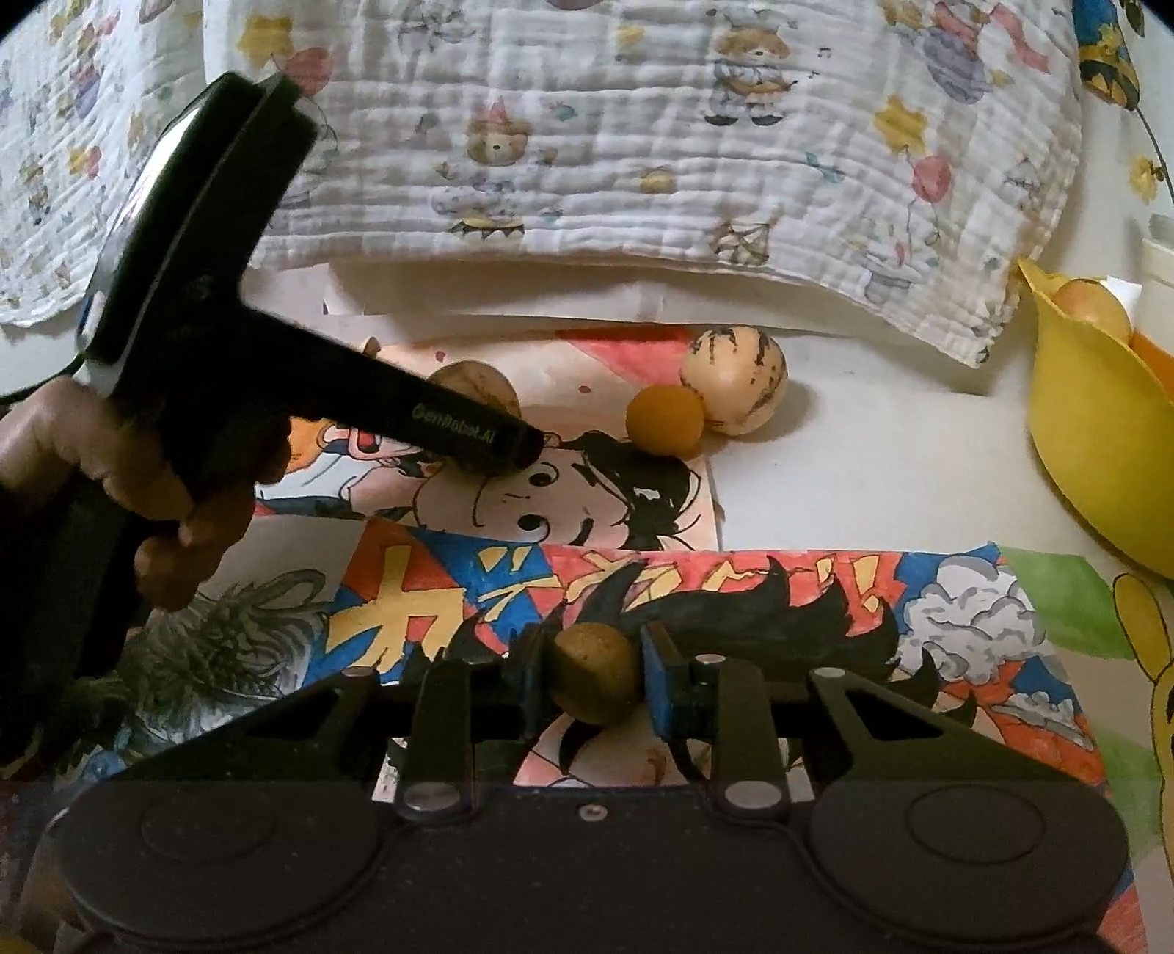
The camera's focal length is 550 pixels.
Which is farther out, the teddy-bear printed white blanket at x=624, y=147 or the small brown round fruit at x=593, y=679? The teddy-bear printed white blanket is further.
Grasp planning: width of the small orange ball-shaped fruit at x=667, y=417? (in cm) Just about 4 cm.
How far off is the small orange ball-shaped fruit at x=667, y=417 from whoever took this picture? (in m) 0.24 m or so.
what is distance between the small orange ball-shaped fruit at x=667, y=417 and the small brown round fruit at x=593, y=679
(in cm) About 14 cm, straight-line.
